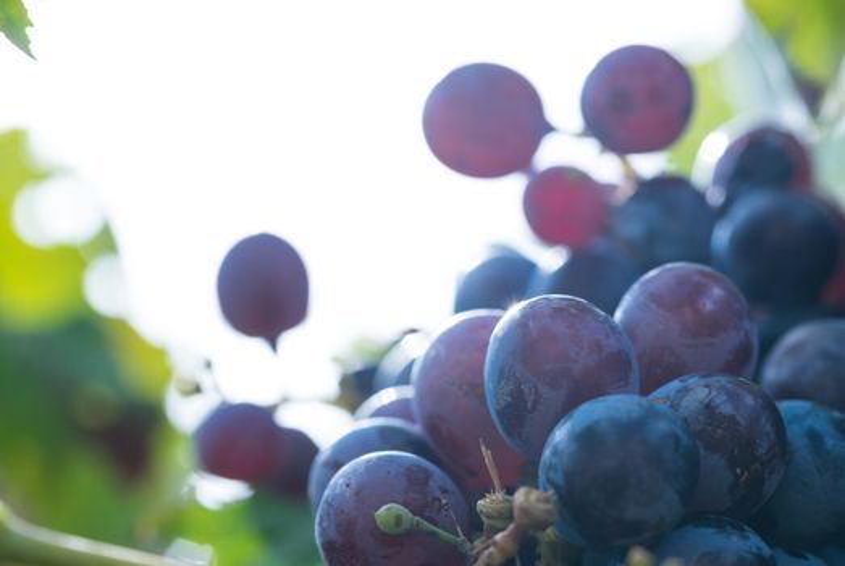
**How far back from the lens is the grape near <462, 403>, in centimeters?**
Approx. 22 cm

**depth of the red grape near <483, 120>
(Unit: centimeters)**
Approx. 27 cm

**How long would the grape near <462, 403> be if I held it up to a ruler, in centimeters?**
Approx. 2 cm

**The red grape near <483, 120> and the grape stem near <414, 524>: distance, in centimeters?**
Approx. 9 cm

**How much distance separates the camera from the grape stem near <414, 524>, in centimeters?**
Approx. 20 cm

